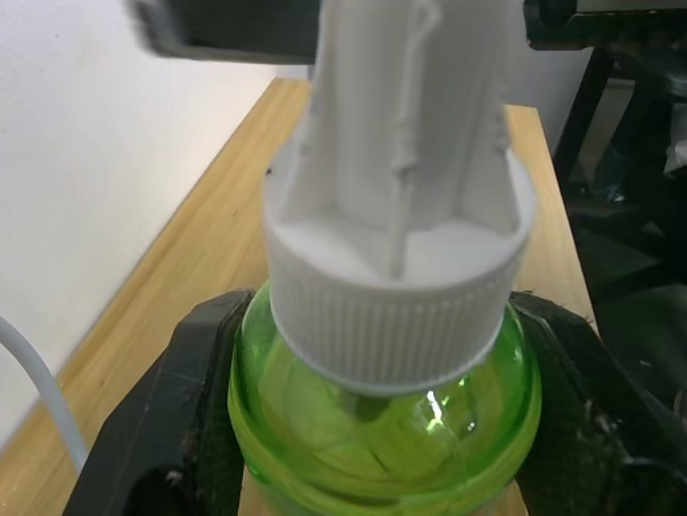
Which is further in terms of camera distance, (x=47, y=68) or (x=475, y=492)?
(x=47, y=68)

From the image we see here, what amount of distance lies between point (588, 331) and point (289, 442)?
46 millimetres

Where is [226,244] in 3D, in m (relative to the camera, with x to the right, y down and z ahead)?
(-0.083, -0.010, 0.368)

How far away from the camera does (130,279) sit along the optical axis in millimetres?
337

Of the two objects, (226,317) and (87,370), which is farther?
(87,370)

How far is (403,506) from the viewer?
64 millimetres

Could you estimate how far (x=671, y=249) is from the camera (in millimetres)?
921

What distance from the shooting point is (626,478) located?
6.0cm

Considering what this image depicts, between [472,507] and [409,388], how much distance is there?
20 millimetres

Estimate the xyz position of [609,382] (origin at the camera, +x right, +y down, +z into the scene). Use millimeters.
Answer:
(34, 16, 67)

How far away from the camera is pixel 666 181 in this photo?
89.5cm

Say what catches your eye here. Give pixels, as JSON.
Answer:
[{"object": "ribbed white cap", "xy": [397, 206]}, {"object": "round green bottle", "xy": [387, 454]}, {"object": "white cable", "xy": [4, 333]}]

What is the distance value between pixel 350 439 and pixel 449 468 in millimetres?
13

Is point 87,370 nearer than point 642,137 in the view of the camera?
Yes

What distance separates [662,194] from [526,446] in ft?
3.234

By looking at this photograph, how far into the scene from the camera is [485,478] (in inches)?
2.64

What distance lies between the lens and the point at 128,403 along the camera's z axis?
0.065 meters

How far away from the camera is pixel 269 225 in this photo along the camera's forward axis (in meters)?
0.061
